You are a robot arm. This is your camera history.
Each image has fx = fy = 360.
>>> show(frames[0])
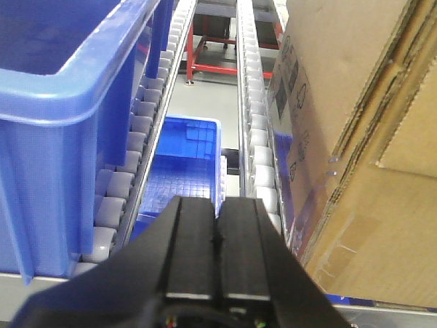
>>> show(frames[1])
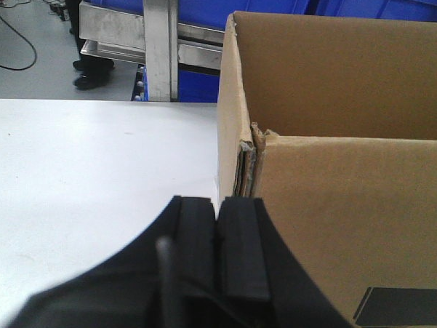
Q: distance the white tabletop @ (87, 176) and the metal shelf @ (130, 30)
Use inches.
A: ~12.3 inches
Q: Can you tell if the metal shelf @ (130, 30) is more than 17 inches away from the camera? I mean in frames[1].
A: Yes
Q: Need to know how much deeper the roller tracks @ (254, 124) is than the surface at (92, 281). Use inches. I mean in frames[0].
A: ~16.9 inches
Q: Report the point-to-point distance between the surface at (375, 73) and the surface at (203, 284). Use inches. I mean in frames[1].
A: ~18.8 inches
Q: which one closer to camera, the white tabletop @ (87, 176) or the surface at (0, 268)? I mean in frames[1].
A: The surface at (0, 268)
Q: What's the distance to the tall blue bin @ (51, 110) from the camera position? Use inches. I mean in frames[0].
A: ~5.9 inches
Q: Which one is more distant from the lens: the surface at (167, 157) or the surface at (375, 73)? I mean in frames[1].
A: The surface at (167, 157)
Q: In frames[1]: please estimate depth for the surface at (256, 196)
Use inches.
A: ~7.8 inches
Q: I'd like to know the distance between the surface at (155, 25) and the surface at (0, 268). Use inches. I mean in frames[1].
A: ~18.5 inches
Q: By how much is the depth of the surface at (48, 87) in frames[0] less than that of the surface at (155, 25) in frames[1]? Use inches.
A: 20.1 inches
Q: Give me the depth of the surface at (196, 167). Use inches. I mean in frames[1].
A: ~23.8 inches
